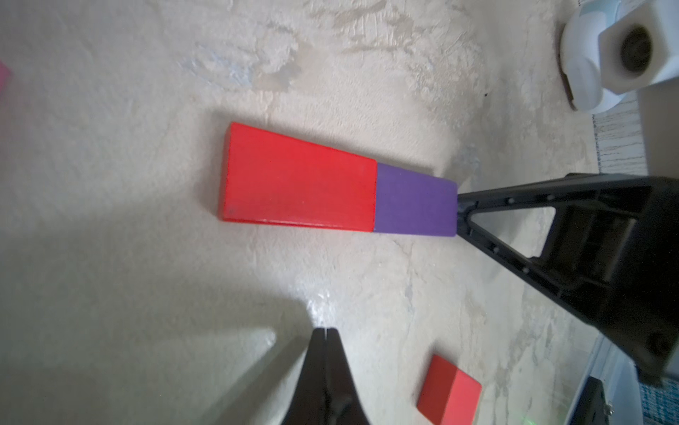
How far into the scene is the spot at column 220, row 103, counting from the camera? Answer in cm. 8.3 centimetres
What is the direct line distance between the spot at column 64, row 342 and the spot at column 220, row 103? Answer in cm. 7.7 centimetres
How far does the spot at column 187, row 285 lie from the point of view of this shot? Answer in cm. 7.6 centimetres
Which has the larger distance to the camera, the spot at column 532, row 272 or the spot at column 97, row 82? the spot at column 532, row 272
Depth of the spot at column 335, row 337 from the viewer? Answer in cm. 8.7 centimetres
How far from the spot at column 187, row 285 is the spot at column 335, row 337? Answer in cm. 5.4 centimetres
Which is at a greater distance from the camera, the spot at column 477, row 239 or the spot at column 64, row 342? the spot at column 477, row 239
